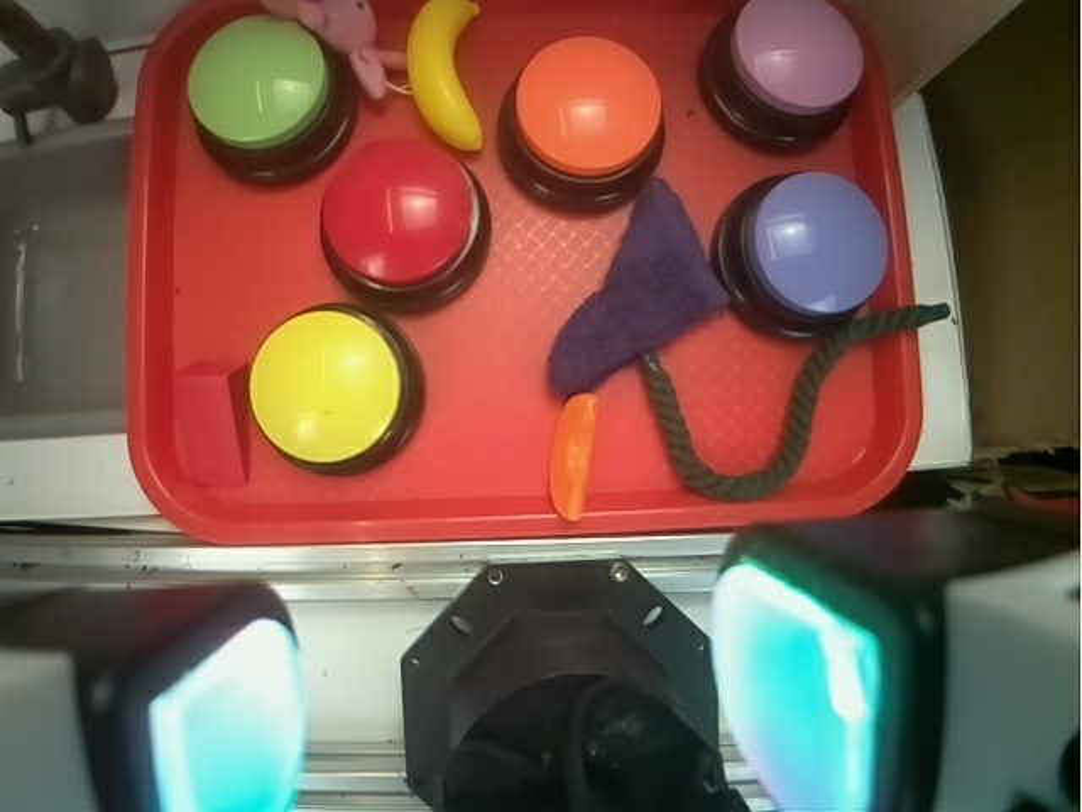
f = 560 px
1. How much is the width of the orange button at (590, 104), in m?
approximately 0.070 m
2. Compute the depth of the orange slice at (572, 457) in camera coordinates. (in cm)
approximately 27.0 cm
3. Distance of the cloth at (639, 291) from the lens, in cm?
approximately 27.4 cm
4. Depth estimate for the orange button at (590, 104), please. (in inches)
approximately 10.2 in
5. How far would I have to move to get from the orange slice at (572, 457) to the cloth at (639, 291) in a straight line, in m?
approximately 0.088 m
